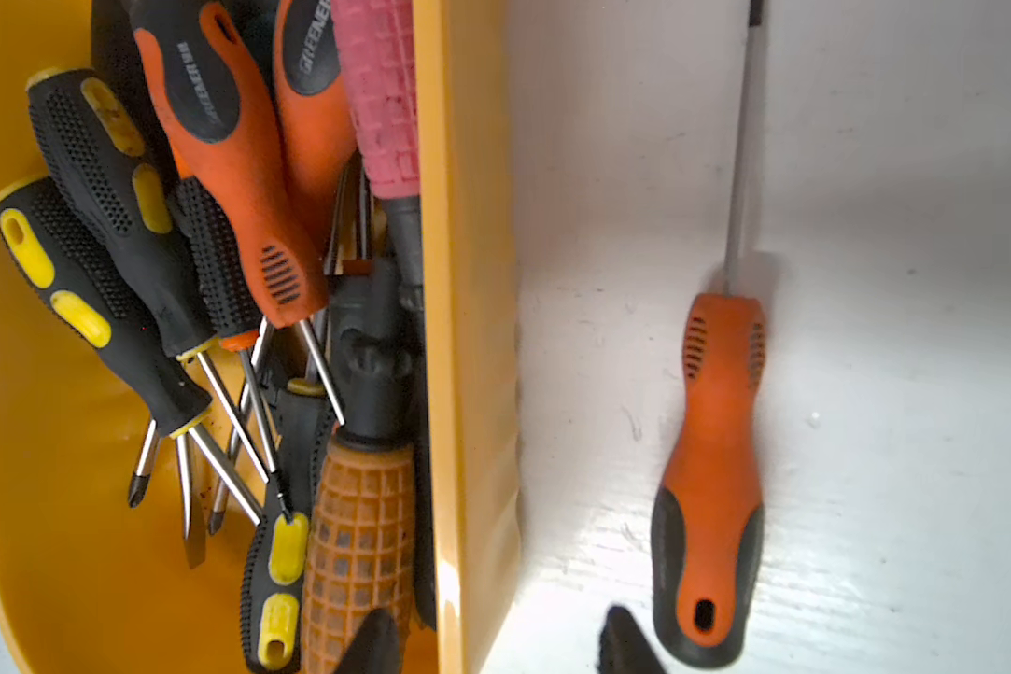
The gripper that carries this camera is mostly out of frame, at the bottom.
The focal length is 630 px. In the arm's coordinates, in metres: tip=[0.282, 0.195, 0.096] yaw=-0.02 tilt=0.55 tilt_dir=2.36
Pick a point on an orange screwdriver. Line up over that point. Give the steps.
Orange screwdriver: pixel (707, 502)
Spot straight below the gripper: (617, 450)
Error right in the image ~ 0.026 m
Error up in the image ~ -0.001 m
Image right, in the arm's axes = (cos(yaw), sin(yaw)) = (cos(-0.02), sin(-0.02)) = (1.000, -0.020)
Image up, in the arm's axes = (-sin(yaw), cos(yaw)) = (0.020, 1.000)
Move = error right * image right + error up * image up = 0.026 * (1.000, -0.020) + (-0.001) * (0.020, 1.000) = (0.026, -0.002) m
Target = tip + move = (0.282, 0.195) + (0.026, -0.002) = (0.308, 0.193) m
Distance to move = sqrt(0.026**2 + (-0.002)**2) = 0.026 m
Lined up before moving (within 0.02 m)? 0.026 >= 0.02, so no
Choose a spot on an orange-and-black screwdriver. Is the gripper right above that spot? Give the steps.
Orange-and-black screwdriver: pixel (209, 93)
Spot straight below the gripper: (617, 450)
Error right in the image ~ -0.087 m
Error up in the image ~ 0.086 m
Image right, in the arm's axes = (cos(yaw), sin(yaw)) = (cos(-0.02), sin(-0.02)) = (1.000, -0.020)
Image up, in the arm's axes = (-sin(yaw), cos(yaw)) = (0.020, 1.000)
Move = error right * image right + error up * image up = -0.087 * (1.000, -0.020) + 0.086 * (0.020, 1.000) = (-0.085, 0.088) m
Target = tip + move = (0.282, 0.195) + (-0.085, 0.088) = (0.197, 0.283) m
Distance to move = sqrt((-0.085)**2 + 0.088**2) = 0.122 m
Lined up (within 0.02 m)? 0.122 >= 0.02, so no
